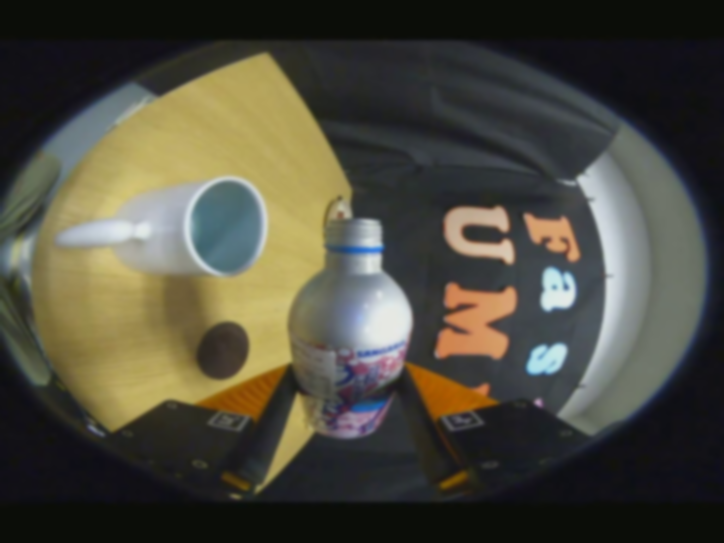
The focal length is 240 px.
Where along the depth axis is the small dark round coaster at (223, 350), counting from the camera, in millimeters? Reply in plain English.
I'd estimate 262 millimetres.

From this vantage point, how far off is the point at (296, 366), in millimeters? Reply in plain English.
I'd estimate 120 millimetres.

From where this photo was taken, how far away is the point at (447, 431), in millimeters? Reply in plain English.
The point at (447, 431) sits about 65 millimetres away.

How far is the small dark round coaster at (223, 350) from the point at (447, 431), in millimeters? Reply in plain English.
Close to 293 millimetres.

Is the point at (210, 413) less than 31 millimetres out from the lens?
No

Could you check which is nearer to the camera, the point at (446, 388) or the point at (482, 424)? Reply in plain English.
The point at (482, 424), it seems.

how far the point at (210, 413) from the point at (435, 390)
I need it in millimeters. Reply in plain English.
Roughly 106 millimetres.

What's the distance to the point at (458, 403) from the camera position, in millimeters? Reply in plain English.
90 millimetres or so.

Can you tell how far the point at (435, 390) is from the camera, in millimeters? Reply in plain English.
Approximately 107 millimetres.

